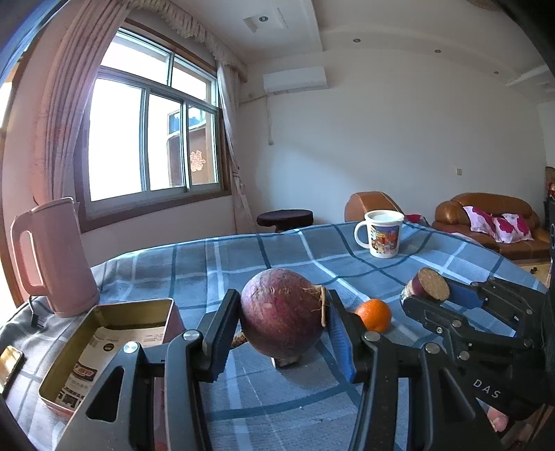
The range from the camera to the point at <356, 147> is 228.3 centimetres.
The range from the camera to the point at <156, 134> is 140.0 centimetres.
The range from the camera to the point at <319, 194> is 256.0 centimetres.
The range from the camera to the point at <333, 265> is 44.5 centimetres.
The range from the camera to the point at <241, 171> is 271.1 centimetres.
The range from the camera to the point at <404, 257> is 43.6 centimetres.
